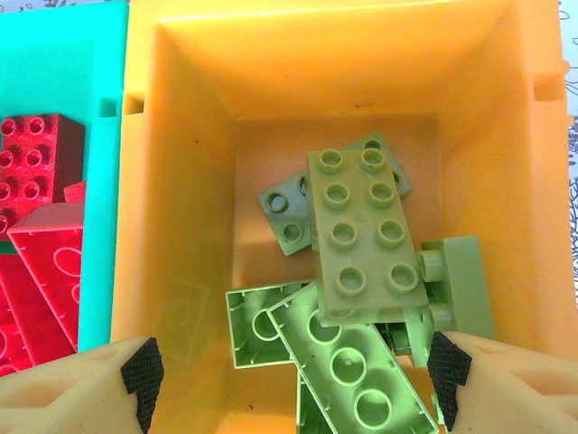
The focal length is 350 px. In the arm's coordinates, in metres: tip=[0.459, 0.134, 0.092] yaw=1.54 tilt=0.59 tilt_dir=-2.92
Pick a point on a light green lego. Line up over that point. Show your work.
Light green lego: pixel (368, 278)
Where the gripper would land: (312, 326)
Offset right in the image ≈ 0.020 m
Offset up in the image ≈ 0.018 m
Image right, in the arm's axes = (cos(yaw), sin(yaw)) = (cos(1.54), sin(1.54)) = (0.031, 1.000)
Image up, in the arm's axes = (-sin(yaw), cos(yaw)) = (-1.000, 0.031)
Move = offset right × image right + offset up × image up = 0.020 × (0.031, 1.000) + 0.018 × (-1.000, 0.031) = (-0.017, 0.021) m
New position = tip + move = (0.459, 0.134) + (-0.017, 0.021) = (0.442, 0.155) m
Length of the move = √((-0.017)² + 0.021²) = 0.027 m
Already lined up (within 0.02 m)? 0.027 ≥ 0.02, so no
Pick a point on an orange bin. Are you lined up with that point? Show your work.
Orange bin: pixel (239, 86)
Where the gripper would land: (312, 326)
Offset right in the image ≈ -0.027 m
Offset up in the image ≈ 0.094 m
Image right, in the arm's axes = (cos(yaw), sin(yaw)) = (cos(1.54), sin(1.54)) = (0.031, 1.000)
Image up, in the arm's axes = (-sin(yaw), cos(yaw)) = (-1.000, 0.031)
Move = offset right × image right + offset up × image up = -0.027 × (0.031, 1.000) + 0.094 × (-1.000, 0.031) = (-0.095, -0.024) m
New position = tip + move = (0.459, 0.134) + (-0.095, -0.024) = (0.364, 0.110) m
Length of the move = √((-0.095)² + (-0.024)²) = 0.098 m
Lined up (within 0.02 m)? 0.098 ≥ 0.02, so no
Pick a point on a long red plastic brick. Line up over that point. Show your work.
Long red plastic brick: pixel (42, 146)
Where the gripper would land: (312, 326)
Offset right in the image ≈ -0.136 m
Offset up in the image ≈ 0.083 m
Image right, in the arm's axes = (cos(yaw), sin(yaw)) = (cos(1.54), sin(1.54)) = (0.031, 1.000)
Image up, in the arm's axes = (-sin(yaw), cos(yaw)) = (-1.000, 0.031)
Move = offset right × image right + offset up × image up = -0.136 × (0.031, 1.000) + 0.083 × (-1.000, 0.031) = (-0.087, -0.133) m
New position = tip + move = (0.459, 0.134) + (-0.087, -0.133) = (0.372, 0.001) m
Length of the move = √((-0.087)² + (-0.133)²) = 0.159 m
Already lined up (within 0.02 m)? 0.159 ≥ 0.02, so no
